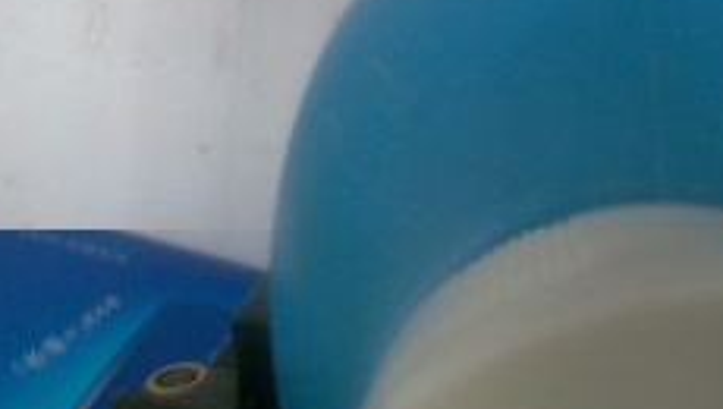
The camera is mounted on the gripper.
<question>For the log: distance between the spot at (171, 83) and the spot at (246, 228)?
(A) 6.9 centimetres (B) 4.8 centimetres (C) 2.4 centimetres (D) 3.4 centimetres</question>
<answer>(A)</answer>
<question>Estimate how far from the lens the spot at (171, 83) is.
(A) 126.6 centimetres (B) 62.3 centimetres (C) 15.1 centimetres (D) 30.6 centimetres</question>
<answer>(D)</answer>
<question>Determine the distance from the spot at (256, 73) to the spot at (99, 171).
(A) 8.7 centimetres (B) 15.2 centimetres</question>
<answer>(A)</answer>
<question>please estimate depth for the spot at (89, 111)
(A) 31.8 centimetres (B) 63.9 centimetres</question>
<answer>(A)</answer>
